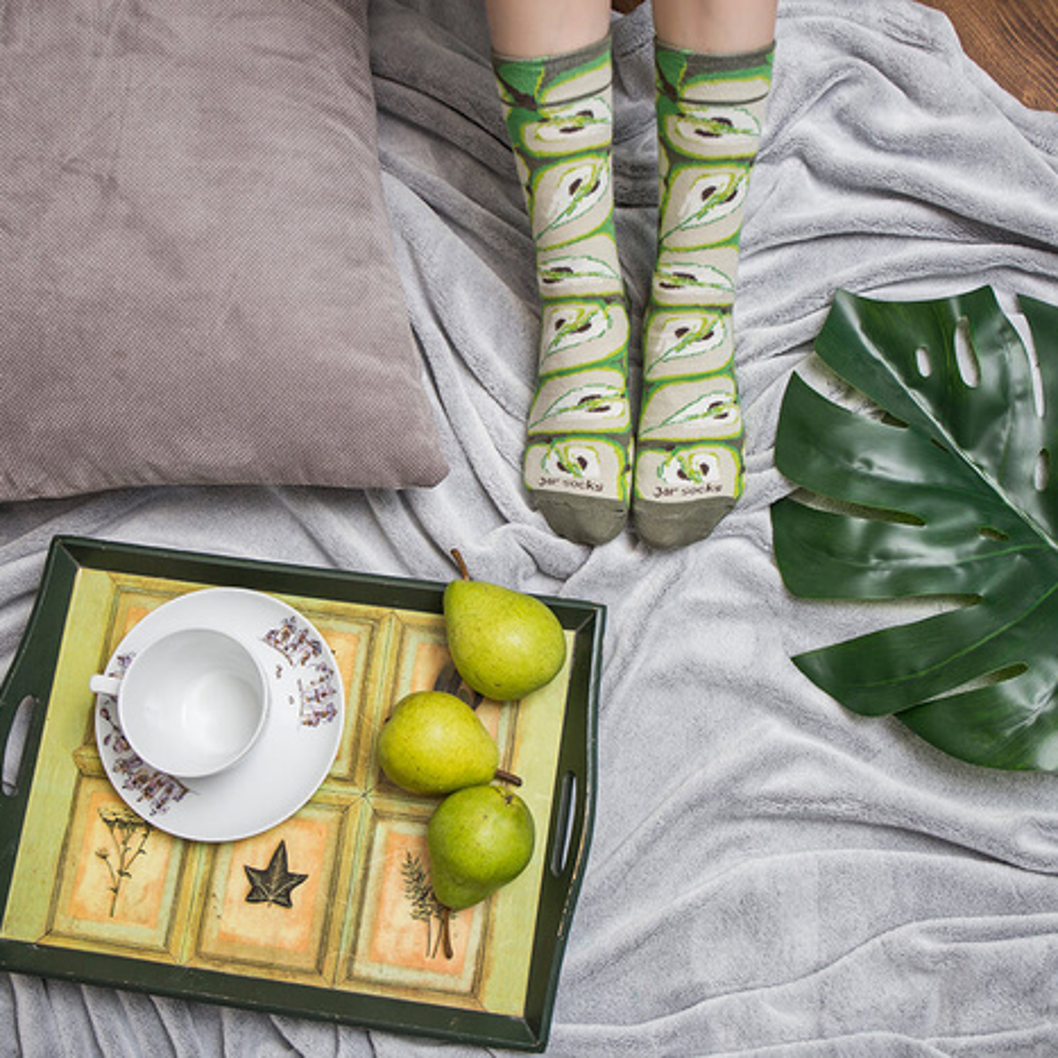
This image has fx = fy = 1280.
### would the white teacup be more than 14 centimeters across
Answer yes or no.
No

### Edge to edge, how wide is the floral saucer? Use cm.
~14.6 centimeters

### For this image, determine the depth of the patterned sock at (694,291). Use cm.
~83.3 centimeters

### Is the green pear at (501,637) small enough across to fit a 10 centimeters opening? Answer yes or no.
Yes

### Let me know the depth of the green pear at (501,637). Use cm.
~71.4 centimeters

